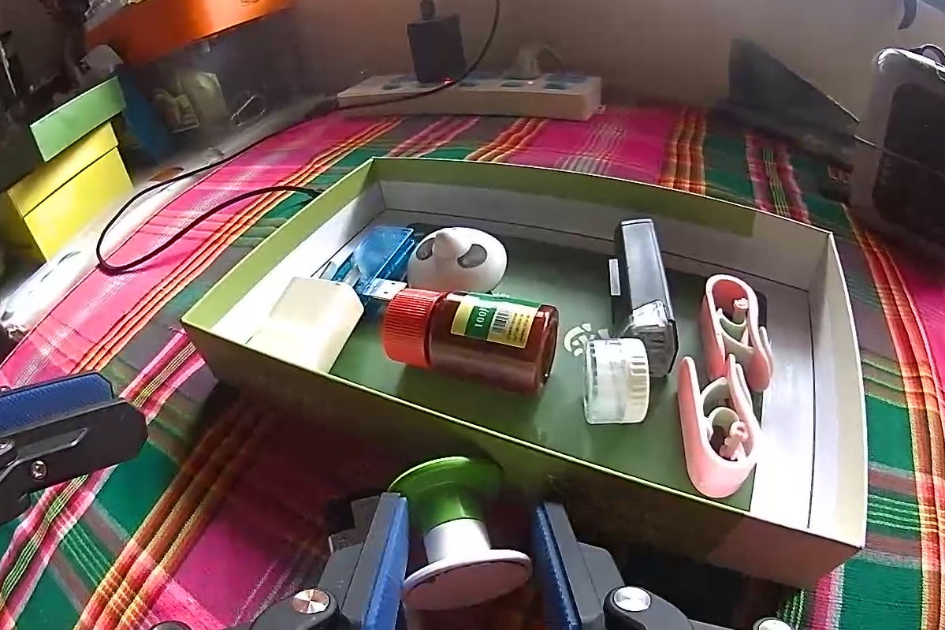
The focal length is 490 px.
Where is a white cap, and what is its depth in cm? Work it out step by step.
Position in the image: (618, 378)
Edges: (617, 338), (617, 423)
Apparent span = 423 - 338 = 85 px
Real span ≈ 2.6 cm
Depth = focal length * real span / apparent span = 490 * 2.6 / 85 = 15.0 cm
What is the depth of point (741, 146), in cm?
31.9
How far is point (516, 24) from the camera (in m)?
0.40
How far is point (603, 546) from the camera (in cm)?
13.4
